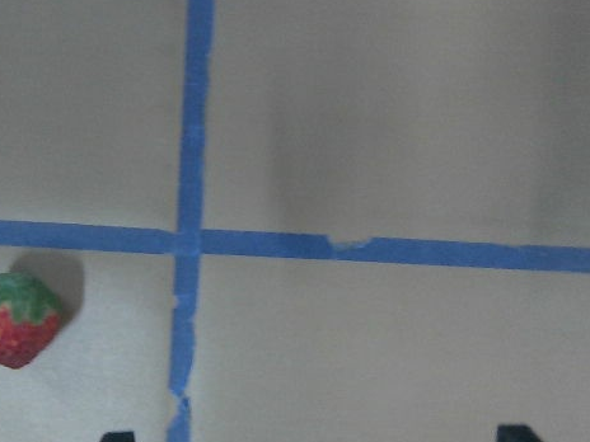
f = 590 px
(1) depth of the surface at (x=556, y=32)
(in centimeters) Return JSON.
Solution: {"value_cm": 22.0}
(2) How far is the surface at (x=148, y=212) from me, looking through this camera, in centimeters? Return JSON.
Solution: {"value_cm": 22.3}
(3) What's the depth of the surface at (x=502, y=189) in this frame, in centimeters? Return JSON.
Solution: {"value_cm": 22.7}
(4) Let me know the depth of the surface at (x=341, y=316). (in centimeters) Return JSON.
Solution: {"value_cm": 23.2}
(5) Is the surface at (x=340, y=352) out past 50 centimeters from the camera? Return JSON.
Solution: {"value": false}
(6) Find the distance between the surface at (x=46, y=286) and the camera. (in centimeters) Return JSON.
Solution: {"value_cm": 21.5}
(7) how far between the surface at (x=341, y=316) and the surface at (x=46, y=286)
(in centimeters) Return JSON.
Solution: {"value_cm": 11.2}
(8) Please estimate how far the surface at (x=340, y=352) lies from the surface at (x=314, y=372). (in centimeters) Return JSON.
Solution: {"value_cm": 1.3}
